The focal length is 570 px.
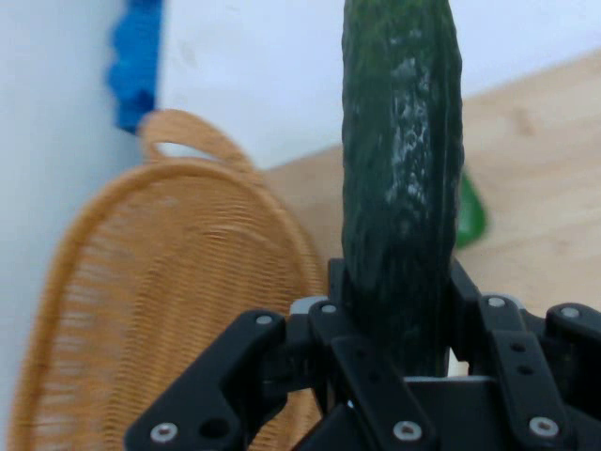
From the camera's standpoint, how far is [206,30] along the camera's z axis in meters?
0.587

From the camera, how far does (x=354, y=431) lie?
10.4 cm

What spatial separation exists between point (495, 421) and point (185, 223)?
0.406 metres

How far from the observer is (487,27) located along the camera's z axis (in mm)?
455

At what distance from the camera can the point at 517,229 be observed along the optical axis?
1.322 ft

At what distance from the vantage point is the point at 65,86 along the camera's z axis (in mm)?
707

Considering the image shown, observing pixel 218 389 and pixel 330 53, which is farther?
pixel 330 53

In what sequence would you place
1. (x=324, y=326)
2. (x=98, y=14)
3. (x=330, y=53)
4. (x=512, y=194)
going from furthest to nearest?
(x=98, y=14)
(x=330, y=53)
(x=512, y=194)
(x=324, y=326)

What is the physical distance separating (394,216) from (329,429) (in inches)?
2.42

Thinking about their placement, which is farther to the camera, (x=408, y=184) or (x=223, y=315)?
(x=223, y=315)

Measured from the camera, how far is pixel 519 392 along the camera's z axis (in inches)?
4.09

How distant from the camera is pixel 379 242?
150mm

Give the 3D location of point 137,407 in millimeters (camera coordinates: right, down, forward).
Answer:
(-140, 156, 489)

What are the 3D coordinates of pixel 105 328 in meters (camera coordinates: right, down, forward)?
(-0.171, 0.091, 0.501)

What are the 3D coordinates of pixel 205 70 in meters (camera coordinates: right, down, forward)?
(-0.097, -0.156, 0.576)

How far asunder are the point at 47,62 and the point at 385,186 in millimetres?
651

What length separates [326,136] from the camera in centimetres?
50.4

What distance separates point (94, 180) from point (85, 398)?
341mm

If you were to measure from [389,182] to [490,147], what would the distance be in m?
0.302

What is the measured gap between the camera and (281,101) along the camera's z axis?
53.2 centimetres

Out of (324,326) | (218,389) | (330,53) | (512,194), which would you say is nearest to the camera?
(218,389)

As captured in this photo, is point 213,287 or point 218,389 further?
point 213,287
